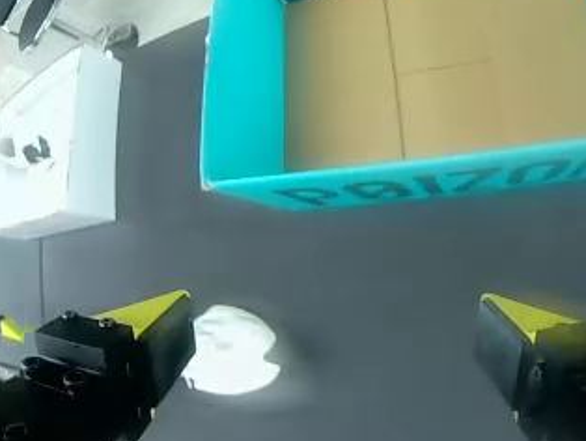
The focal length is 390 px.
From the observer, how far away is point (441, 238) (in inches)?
15.06

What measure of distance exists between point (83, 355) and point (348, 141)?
385mm

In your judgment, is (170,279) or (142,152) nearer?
(170,279)

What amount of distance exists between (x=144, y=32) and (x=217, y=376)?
6.375ft

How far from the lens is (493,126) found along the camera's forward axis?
0.356 meters

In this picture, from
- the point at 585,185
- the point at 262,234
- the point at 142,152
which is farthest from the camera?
the point at 142,152

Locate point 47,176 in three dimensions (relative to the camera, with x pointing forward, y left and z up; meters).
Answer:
(0.713, 0.519, 0.070)

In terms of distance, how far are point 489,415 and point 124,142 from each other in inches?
25.46

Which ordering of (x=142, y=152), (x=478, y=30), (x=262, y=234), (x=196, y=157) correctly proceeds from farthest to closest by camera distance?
1. (x=142, y=152)
2. (x=196, y=157)
3. (x=262, y=234)
4. (x=478, y=30)

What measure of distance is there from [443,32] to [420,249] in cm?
24.2

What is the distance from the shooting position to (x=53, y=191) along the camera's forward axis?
2.283 ft

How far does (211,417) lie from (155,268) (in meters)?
0.228

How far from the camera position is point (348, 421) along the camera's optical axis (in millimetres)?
415

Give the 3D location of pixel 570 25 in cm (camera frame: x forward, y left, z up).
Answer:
(31.2, -30.1, 20.4)

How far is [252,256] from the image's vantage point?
482 millimetres

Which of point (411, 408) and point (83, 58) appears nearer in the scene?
point (411, 408)

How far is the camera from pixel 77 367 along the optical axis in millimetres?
79

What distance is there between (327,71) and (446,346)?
0.339m

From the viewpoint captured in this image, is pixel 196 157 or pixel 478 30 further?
pixel 196 157

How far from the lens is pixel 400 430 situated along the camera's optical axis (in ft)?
1.271

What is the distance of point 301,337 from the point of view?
447 millimetres

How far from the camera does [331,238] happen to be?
1.434 ft

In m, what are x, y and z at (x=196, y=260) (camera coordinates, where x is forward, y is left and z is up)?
(0.520, 0.129, -0.056)
